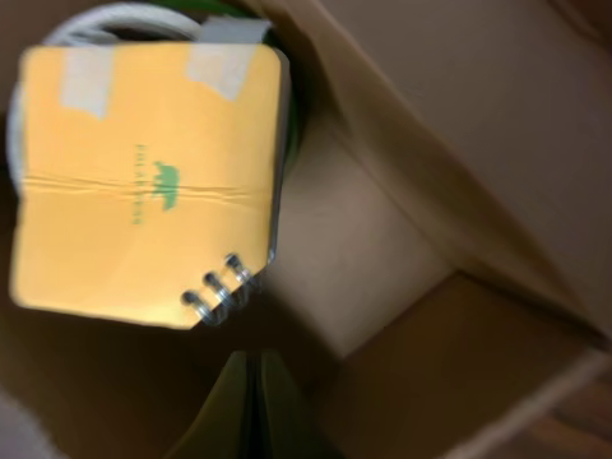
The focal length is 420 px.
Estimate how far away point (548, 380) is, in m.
0.10
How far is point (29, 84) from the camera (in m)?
0.11
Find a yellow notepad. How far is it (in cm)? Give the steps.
Position in the image: (152, 120)
Edge pixels: (140, 322), (155, 43)
Span in pixels = √((155 − 140)² + (322 − 43)²) = 279 px
Physical span ≈ 7.3 cm
Distance = focal length × physical span / span in pixels = 420 × 7.3 / 279 = 11.0 cm
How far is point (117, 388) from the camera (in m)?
0.15
